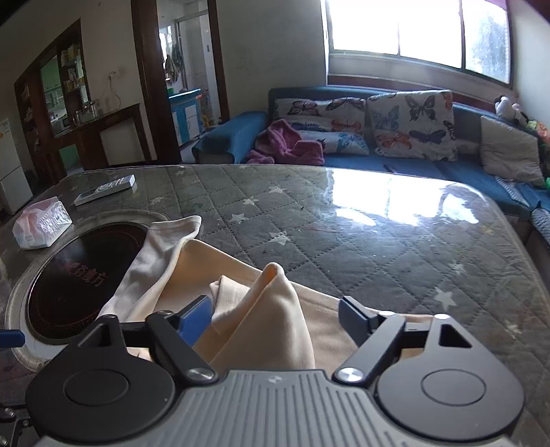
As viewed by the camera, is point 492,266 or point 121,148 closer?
point 492,266

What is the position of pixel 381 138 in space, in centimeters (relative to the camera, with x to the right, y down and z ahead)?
(66.8, -62.6, 142.0)

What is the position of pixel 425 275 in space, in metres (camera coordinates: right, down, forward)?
(0.155, 0.039, 0.229)

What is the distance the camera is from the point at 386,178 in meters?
0.41

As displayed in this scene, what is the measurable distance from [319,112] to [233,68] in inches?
31.01

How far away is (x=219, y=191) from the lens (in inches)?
16.14

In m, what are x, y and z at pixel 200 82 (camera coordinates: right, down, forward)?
(-1.226, -2.537, 3.469)

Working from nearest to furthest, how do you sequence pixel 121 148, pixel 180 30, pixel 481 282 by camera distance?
pixel 481 282 → pixel 121 148 → pixel 180 30

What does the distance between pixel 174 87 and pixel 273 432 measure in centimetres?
400.8

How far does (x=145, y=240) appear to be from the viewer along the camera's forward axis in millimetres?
304

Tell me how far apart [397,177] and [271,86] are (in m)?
1.59

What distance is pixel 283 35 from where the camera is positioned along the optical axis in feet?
4.54

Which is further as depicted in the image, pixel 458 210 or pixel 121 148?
pixel 121 148

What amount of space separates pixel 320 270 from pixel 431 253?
0.14 metres

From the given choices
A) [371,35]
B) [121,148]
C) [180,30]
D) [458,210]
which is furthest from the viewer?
[180,30]

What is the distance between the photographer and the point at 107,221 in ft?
1.24

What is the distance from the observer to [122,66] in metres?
1.67

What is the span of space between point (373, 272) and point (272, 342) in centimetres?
13.7

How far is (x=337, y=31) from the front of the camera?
5.912ft

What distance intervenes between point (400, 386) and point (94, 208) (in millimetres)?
559

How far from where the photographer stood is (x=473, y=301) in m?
0.19

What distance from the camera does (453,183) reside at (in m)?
0.39
